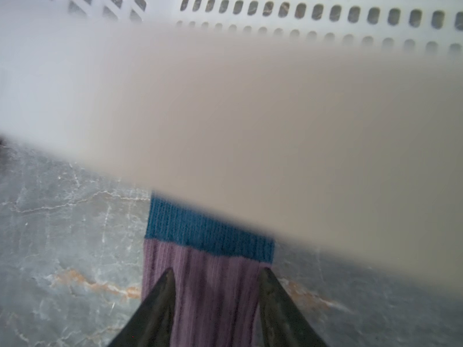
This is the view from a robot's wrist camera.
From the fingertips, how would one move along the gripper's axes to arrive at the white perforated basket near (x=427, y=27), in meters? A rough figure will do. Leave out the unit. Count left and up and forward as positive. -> -0.11, 0.10, 0.06
